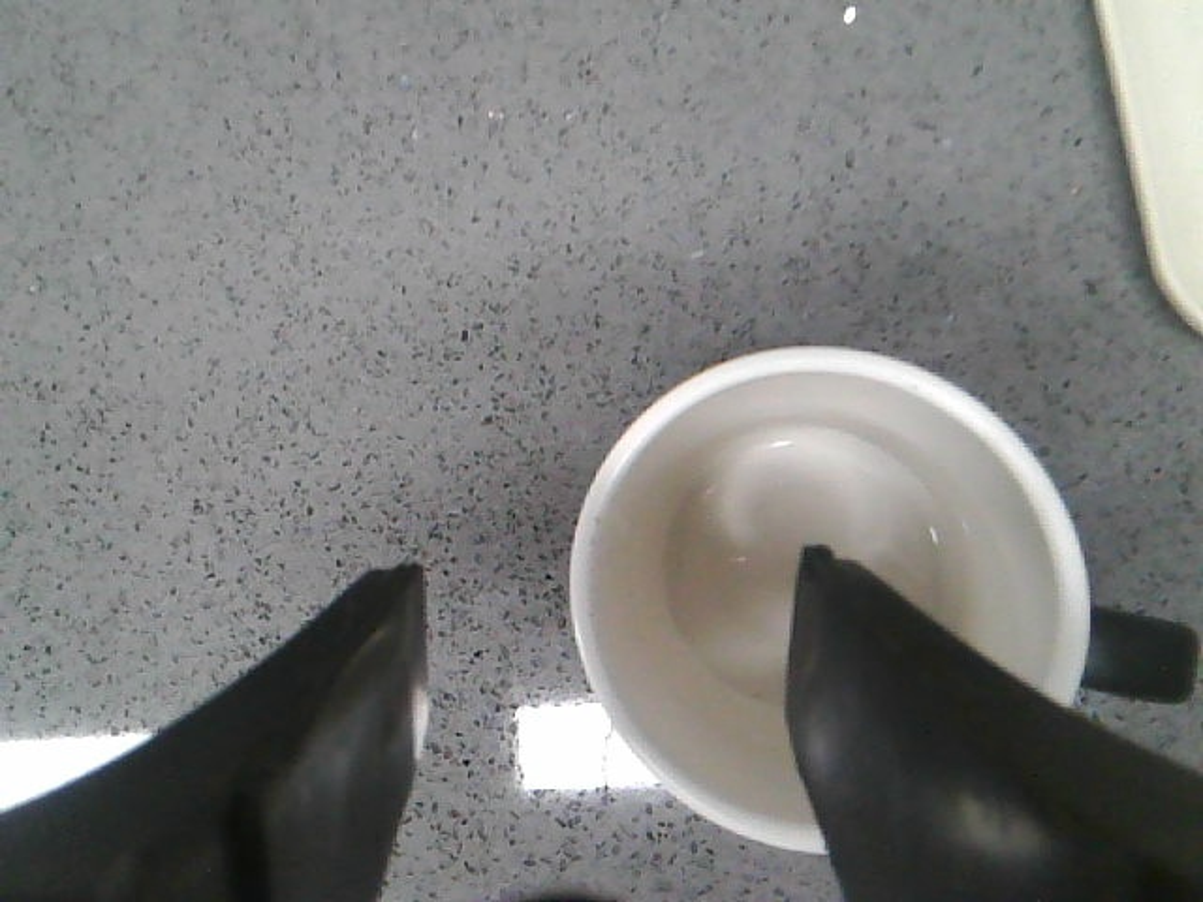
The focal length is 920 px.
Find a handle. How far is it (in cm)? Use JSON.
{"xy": [1141, 656], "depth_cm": 24.2}
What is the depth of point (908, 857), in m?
0.086
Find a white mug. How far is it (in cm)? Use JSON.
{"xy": [786, 450], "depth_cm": 26.1}
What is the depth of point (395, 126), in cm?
30.3
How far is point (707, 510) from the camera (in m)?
0.264
